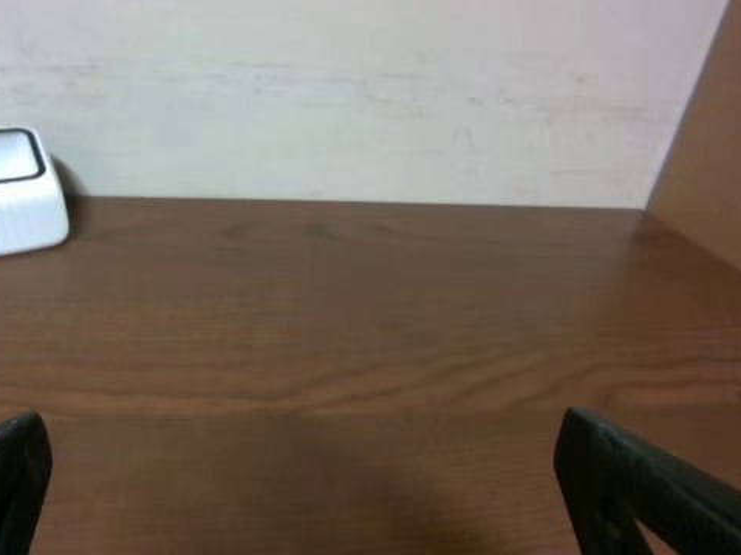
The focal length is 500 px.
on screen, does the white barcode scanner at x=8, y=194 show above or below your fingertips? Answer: above
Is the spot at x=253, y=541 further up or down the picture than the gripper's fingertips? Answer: down
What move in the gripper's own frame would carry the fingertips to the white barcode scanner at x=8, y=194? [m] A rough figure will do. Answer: left: 0.26 meters, then down: 0.05 meters, then forward: 0.36 meters
